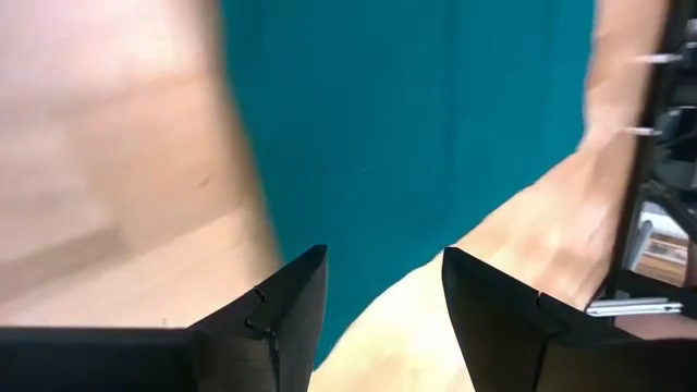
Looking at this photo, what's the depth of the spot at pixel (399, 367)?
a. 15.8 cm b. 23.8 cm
b
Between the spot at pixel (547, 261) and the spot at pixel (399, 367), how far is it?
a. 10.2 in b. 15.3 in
a
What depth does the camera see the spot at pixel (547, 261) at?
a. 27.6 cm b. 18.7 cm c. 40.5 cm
c
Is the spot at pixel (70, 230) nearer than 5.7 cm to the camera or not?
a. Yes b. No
b
